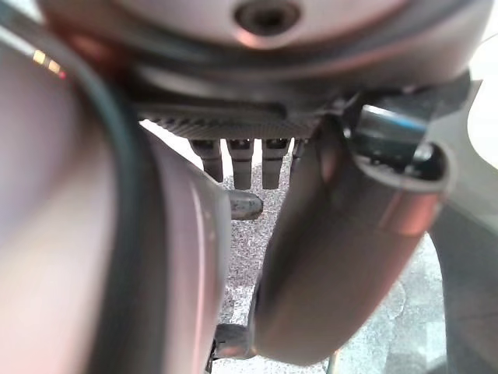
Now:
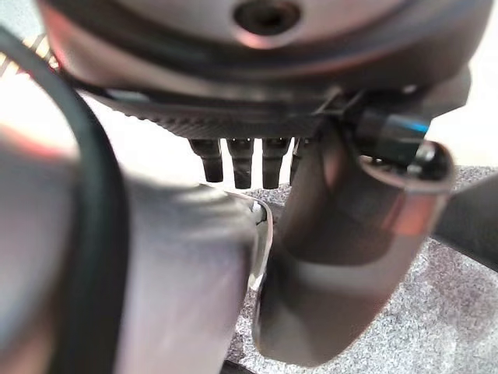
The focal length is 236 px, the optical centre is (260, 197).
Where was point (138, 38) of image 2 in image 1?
on the gripper
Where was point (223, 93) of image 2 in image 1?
on the gripper
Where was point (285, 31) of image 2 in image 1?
on the gripper
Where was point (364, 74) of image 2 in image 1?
on the gripper
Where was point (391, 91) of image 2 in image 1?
on the gripper
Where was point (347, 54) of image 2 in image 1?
on the gripper
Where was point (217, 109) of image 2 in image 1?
on the gripper
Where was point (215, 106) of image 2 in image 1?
on the gripper
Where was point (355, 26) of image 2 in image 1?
on the gripper
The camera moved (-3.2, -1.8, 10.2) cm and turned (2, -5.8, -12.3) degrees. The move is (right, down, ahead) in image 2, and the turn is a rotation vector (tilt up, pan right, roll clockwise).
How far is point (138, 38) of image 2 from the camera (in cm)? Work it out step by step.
In image 1: it moves with the camera, so can't triangulate
Depth ≈ 4.9 cm
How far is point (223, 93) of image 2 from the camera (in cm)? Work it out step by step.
In image 1: it moves with the camera, so can't triangulate
Depth ≈ 5.9 cm
